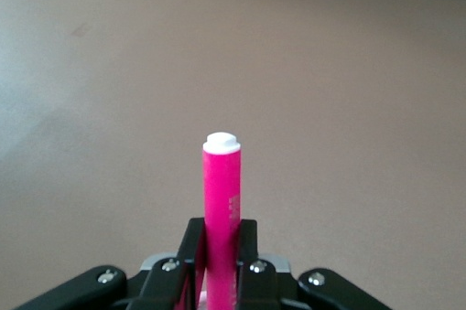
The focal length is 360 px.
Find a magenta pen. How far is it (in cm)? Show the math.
Location: (221, 148)
Edges: (206, 232), (237, 232)
Size in the image = 237 − 206 = 31 px
True size ≈ 1.3 cm
Depth = focal length × true size / size in the image = 360 × 1.3 / 31 = 15.1 cm
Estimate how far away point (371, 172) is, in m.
0.311
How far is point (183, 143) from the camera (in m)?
0.361
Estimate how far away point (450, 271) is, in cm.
25.4
